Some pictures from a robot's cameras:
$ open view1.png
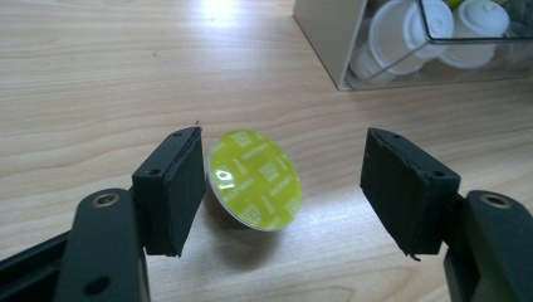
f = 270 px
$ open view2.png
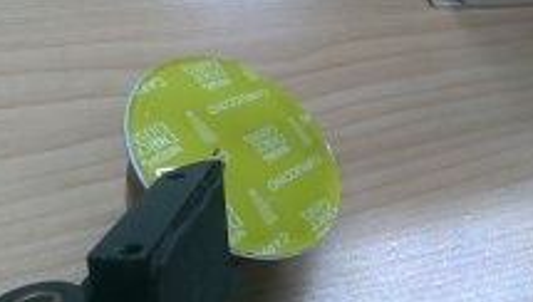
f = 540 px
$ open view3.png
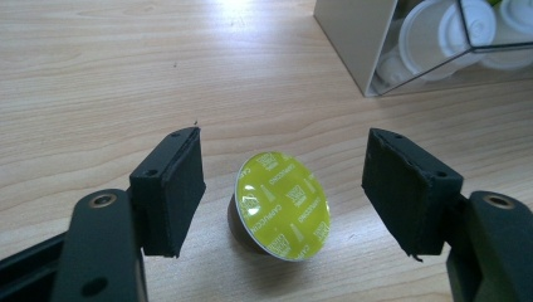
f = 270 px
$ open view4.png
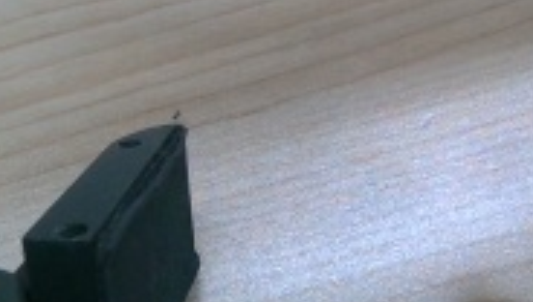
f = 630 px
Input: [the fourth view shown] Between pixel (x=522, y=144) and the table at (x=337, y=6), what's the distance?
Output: Approximately 2.0 in.
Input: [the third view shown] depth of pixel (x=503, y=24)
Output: Approximately 7.5 in.
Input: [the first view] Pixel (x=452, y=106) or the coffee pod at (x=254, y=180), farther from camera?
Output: Pixel (x=452, y=106).
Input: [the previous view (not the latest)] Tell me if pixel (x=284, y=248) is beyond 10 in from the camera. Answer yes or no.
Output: No.
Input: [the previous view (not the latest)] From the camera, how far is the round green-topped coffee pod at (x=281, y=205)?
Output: Approximately 4.9 in.
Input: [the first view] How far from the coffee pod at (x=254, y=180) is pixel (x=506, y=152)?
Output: Approximately 8.9 in.
